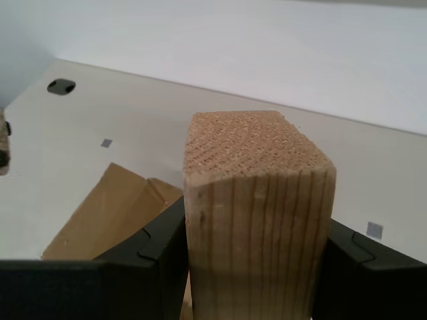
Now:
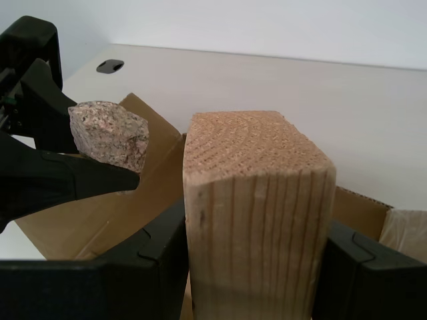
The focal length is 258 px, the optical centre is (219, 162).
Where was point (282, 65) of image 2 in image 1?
[219, 97]
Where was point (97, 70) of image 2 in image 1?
[48, 90]
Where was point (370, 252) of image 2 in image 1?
on the gripper
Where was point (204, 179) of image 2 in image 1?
moved
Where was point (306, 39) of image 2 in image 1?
[236, 81]
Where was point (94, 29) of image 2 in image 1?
[37, 44]
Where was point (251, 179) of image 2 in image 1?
moved
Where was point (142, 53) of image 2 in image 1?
[93, 74]
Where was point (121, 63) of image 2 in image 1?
[73, 84]
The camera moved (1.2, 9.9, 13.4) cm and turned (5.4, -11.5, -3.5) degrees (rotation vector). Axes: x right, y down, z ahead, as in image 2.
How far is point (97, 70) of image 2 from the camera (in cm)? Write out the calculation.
In image 1: (48, 90)
Lens distortion: small
Without the rotation = (48, 90) rotated by (-5.4, 11.5, 3.5) degrees = (121, 114)
Shift in y = 114 - 70 = 44 px
Pixels from centre = 114 - 162 = -48 px
Depth = (focal length × move down - pixels from centre × move ahead) / shift = (258 × 9.9 - (-48) × 13.4) / 44 = (2554.2 - (-643.2)) / 44 = 3197.4 / 44 = 72.7 cm
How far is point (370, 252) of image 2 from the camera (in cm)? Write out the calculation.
In image 1: it moves with the camera, so can't triangulate
Depth ≈ 6.1 cm
